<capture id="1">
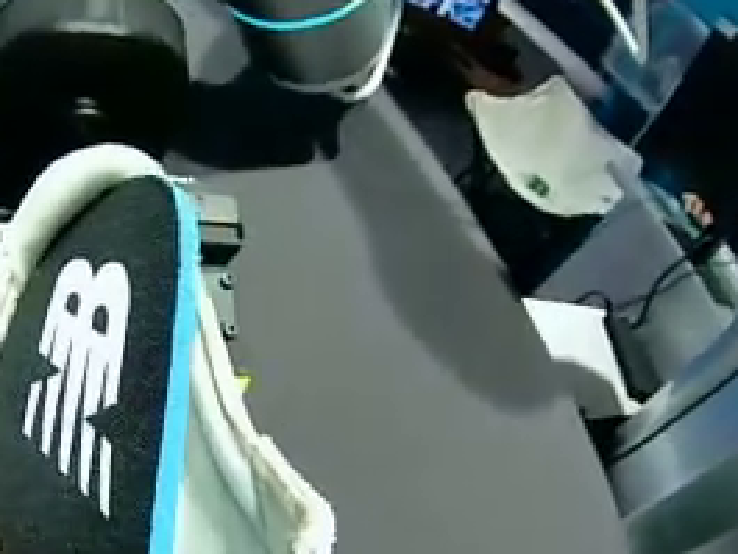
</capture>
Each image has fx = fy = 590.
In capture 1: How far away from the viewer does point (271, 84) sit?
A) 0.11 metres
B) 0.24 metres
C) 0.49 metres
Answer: C
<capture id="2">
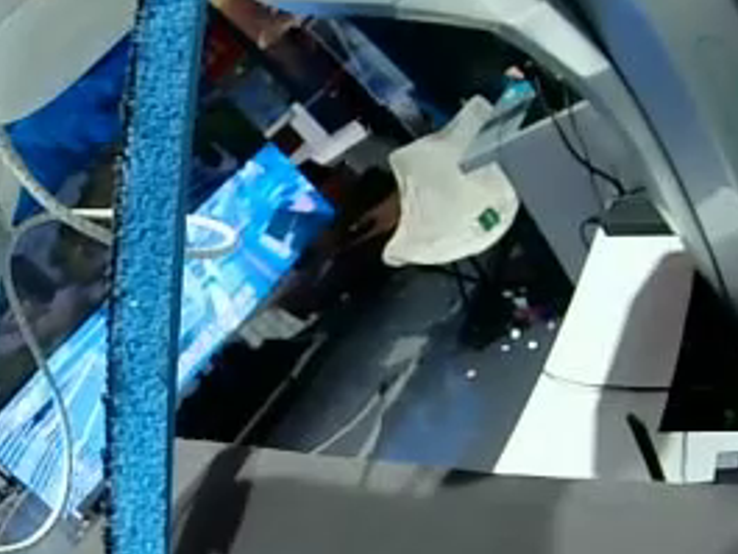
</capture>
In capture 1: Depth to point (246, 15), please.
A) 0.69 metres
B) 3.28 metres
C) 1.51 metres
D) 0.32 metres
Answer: D
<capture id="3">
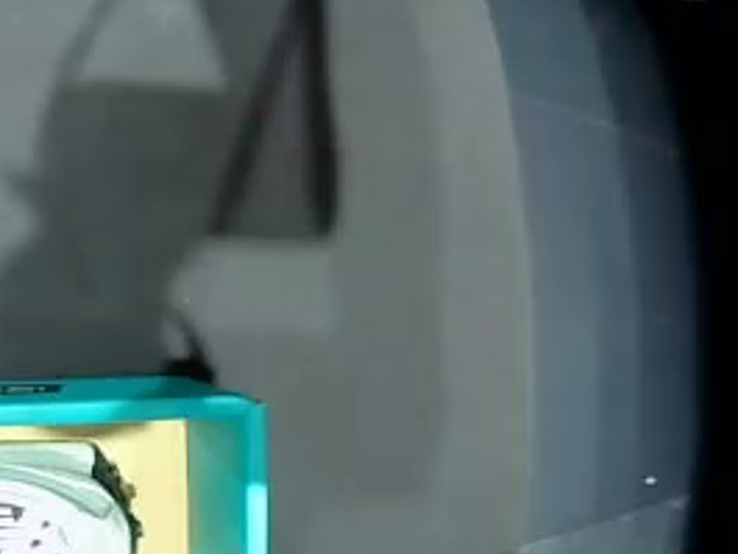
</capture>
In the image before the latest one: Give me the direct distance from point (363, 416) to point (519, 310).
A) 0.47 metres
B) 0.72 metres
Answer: B
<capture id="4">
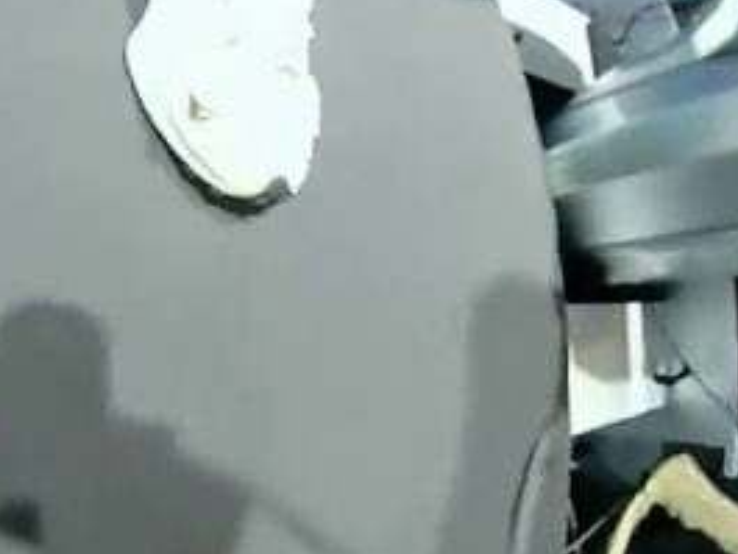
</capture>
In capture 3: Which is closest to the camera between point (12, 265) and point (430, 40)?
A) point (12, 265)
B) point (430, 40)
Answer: A
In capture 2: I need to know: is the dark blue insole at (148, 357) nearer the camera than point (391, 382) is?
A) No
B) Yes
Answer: B
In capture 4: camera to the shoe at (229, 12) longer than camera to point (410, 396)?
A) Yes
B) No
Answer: B
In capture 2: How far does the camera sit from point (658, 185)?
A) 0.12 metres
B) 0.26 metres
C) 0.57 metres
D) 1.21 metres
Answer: C
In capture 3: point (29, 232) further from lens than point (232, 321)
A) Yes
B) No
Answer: B
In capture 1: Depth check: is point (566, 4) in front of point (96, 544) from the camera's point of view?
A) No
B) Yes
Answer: A
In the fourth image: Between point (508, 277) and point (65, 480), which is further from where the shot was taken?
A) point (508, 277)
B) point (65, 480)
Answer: A
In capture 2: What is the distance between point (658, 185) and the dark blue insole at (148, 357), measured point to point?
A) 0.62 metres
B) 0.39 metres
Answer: A
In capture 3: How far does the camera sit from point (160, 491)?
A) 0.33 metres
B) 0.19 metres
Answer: A
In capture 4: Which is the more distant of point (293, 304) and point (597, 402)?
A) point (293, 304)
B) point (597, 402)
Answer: B
